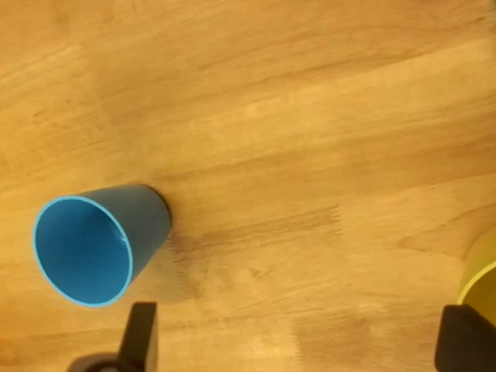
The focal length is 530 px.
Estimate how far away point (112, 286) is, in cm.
36.6
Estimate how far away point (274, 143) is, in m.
0.36
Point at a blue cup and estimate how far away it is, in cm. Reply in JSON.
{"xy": [100, 234], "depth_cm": 41.3}
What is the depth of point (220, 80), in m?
0.35
